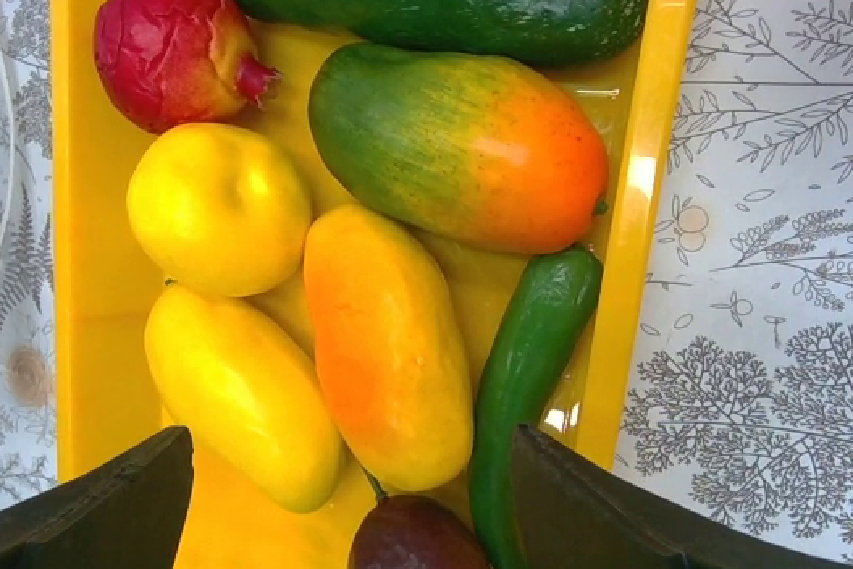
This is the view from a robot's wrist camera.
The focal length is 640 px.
Operator: What's the left-right separation from the fingertips to the cucumber at (546, 15), in metres? Round it. Use a full sentence.
Robot: For the fingers to line up with the cucumber at (546, 15), the hand should shift 0.06 metres to the right.
Operator: Tell me the along-axis distance from the gripper's tips to the cucumber at (546, 15). Report lengths in metres. Round it. Use a full sentence.
Robot: Moving straight along its axis, the tool tip reaches the level of the cucumber at (546, 15) after 0.14 metres.
Operator: Left of the end effector or right of it, where's the dark purple fruit? Use a full sentence.
Robot: Compared with the jaws, the dark purple fruit is off to the right.
Operator: Depth reading at the dark purple fruit, in metres? Round it. Use a full sentence.
Robot: Seen from the camera, the dark purple fruit lies at a depth of 0.24 metres.
